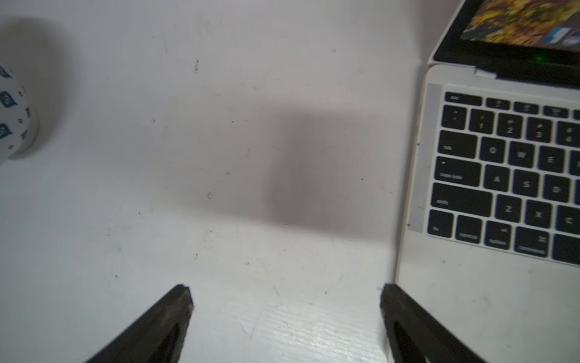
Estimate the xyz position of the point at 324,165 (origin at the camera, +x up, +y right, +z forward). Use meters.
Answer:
(0.009, 0.030, 0.165)

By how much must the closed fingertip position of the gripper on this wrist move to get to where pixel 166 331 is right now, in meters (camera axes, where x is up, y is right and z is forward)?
(-0.005, -0.046, -0.017)

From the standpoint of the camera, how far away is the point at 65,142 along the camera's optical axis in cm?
19.0

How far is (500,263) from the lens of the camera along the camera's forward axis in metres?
0.14

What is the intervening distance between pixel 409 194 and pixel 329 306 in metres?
0.10

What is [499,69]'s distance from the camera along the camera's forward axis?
15.0cm

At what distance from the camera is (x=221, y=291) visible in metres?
0.16

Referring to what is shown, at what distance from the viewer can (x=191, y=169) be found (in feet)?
0.58

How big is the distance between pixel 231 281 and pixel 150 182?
0.11 m

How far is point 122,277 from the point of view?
173mm

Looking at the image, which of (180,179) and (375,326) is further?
(180,179)

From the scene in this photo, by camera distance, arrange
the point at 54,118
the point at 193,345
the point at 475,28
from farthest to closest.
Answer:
the point at 54,118 > the point at 193,345 > the point at 475,28

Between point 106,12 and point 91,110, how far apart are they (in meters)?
0.09

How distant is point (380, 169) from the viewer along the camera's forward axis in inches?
6.29

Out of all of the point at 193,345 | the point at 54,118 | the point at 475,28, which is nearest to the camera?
the point at 475,28

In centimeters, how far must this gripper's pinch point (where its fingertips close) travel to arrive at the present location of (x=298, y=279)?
6.9

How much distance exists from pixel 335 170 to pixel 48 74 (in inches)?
11.35

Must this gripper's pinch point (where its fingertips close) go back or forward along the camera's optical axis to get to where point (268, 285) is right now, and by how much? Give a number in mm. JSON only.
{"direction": "forward", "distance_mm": 66}

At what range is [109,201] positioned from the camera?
180 millimetres

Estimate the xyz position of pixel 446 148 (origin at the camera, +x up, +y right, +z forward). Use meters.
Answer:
(0.021, 0.120, 0.154)

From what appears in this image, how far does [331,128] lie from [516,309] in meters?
0.18

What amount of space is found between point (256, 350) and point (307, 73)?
0.21 meters

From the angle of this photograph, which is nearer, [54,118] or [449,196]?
[449,196]

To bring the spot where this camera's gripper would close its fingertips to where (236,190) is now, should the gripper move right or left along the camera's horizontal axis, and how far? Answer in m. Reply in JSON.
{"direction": "left", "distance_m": 0.042}

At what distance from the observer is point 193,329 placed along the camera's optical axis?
163 millimetres

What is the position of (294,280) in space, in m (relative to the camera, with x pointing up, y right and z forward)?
(-0.075, 0.006, 0.160)
